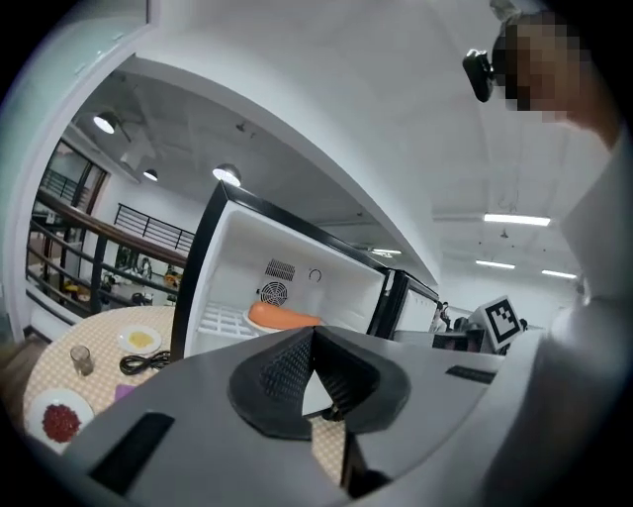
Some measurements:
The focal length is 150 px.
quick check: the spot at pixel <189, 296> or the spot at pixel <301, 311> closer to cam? the spot at pixel <189, 296>
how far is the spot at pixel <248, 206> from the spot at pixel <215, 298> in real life approx. 11.3 inches
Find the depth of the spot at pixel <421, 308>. approx. 14.8 inches
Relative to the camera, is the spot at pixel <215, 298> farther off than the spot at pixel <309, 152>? no
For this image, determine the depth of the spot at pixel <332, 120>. approx. 42.6 inches
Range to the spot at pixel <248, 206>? approx. 7.0 inches
